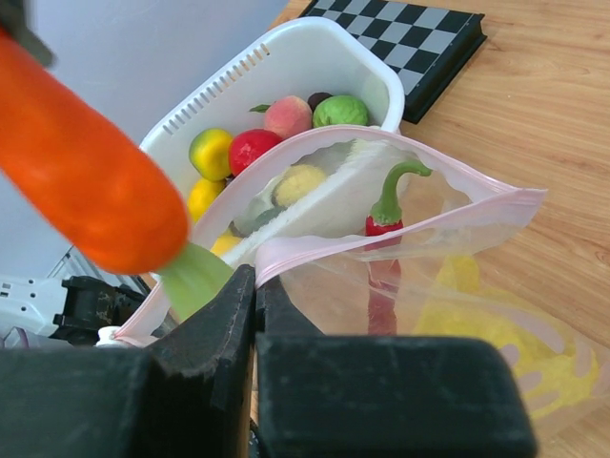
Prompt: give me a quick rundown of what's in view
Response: The dark gripper is at an open clear bag with a pink rim, and a red chili pepper with a green stem shows at the opening. Behind it is a white slotted basket of colorful fruit-like items, with a checkered board further back. A blurry orange object with a green end is close to the camera at the left, and part of a white and black robot arm shows below it.

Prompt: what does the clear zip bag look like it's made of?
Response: Thin, see-through plastic

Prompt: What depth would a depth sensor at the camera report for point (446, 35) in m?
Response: 0.555 metres

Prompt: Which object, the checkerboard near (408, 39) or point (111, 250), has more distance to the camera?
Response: The checkerboard near (408, 39)

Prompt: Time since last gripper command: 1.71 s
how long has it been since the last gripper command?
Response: It has been 1.71 s since the last gripper command.

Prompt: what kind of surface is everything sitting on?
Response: A light wood-grain tabletop

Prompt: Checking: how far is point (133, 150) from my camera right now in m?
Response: 0.135 metres

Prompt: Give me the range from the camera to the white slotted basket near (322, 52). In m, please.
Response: 0.546 metres

